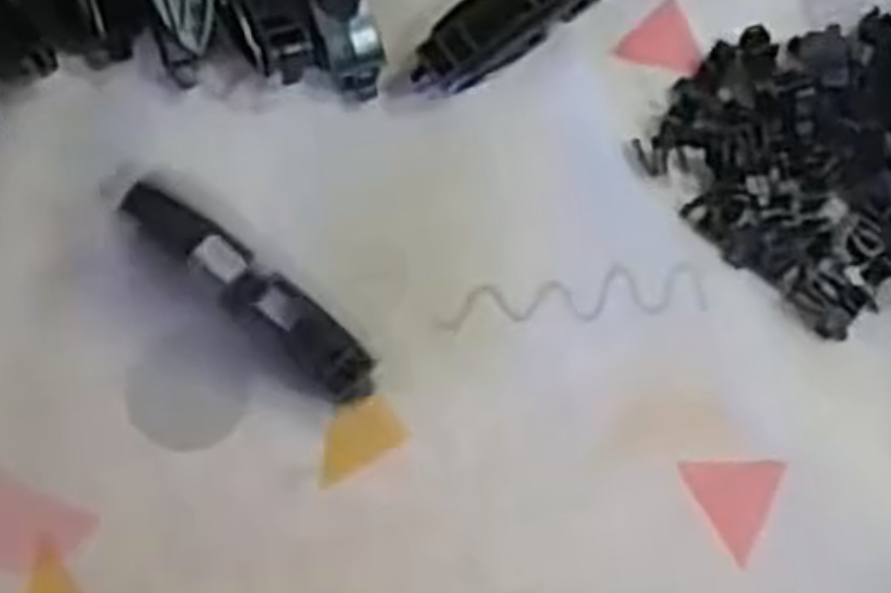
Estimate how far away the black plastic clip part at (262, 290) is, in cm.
35.2
